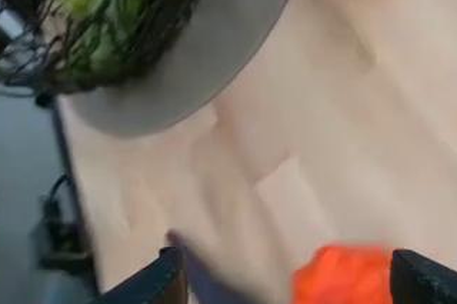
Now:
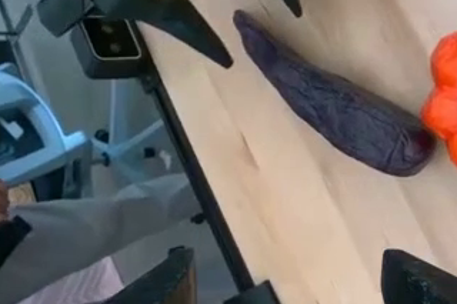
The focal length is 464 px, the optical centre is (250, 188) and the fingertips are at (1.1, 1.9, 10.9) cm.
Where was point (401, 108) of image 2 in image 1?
out of view
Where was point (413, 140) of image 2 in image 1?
out of view
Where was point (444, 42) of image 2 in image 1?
[299, 271]
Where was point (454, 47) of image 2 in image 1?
[305, 276]
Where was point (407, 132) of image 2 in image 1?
out of view
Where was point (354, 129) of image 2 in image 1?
out of view
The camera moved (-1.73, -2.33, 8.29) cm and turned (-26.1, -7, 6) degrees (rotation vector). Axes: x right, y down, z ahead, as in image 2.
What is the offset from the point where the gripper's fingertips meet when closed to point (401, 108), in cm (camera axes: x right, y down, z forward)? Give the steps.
In image 1: out of view, so can't triangulate
Depth ≈ 25.6 cm
Right of the camera = (x − centre x) × depth ÷ focal length = (401 − 250) × 25.6 ÷ 464 = 8.3 cm
Down from the camera = (y − centre y) × depth ÷ focal length = (108 − 188) × 25.6 ÷ 464 = -4.4 cm
From the fingertips = (right, down, depth) − fingertips = (8.3, -4.4, 25.6) − (1.1, 1.9, 10.9) = (7.2, -6.3, 14.7) cm
Is that point where the fingertips would close? no
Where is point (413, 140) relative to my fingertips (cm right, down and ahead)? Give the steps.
In image 1: out of view, so can't triangulate
Depth ≈ 23.4 cm
Right of the camera = (x − centre x) × depth ÷ focal length = (413 − 250) × 23.4 ÷ 464 = 8.2 cm
Down from the camera = (y − centre y) × depth ÷ focal length = (140 − 188) × 23.4 ÷ 464 = -2.4 cm
From the fingertips = (right, down, depth) − fingertips = (8.2, -2.4, 23.4) − (1.1, 1.9, 10.9) = (7.1, -4.3, 12.5) cm
Is that point where the fingertips would close? no
